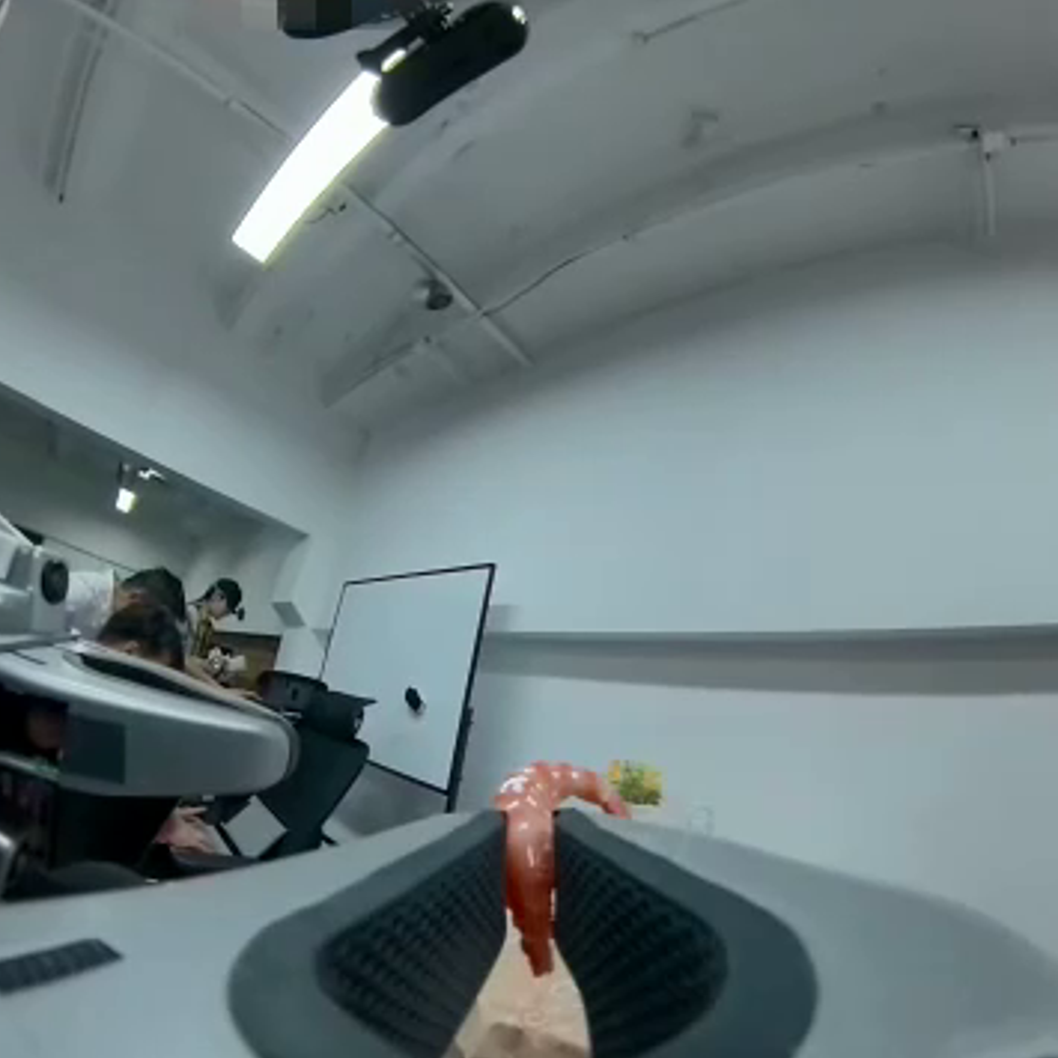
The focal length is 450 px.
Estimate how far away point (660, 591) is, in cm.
134.3
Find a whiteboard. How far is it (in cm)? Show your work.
Pixel: (409, 630)
Edge pixels: (378, 765), (419, 573)
Size in the image = sqrt((419 - 378)**2 + (765 - 573)**2) = 196 px
Physical size ~ 79.1 cm
Depth = focal length * physical size / size in the image = 450 * 79.1 / 196 = 181.6 cm
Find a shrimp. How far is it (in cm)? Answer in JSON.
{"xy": [534, 871], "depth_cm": 9.8}
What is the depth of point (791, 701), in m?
1.148
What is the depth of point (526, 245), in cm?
161.9
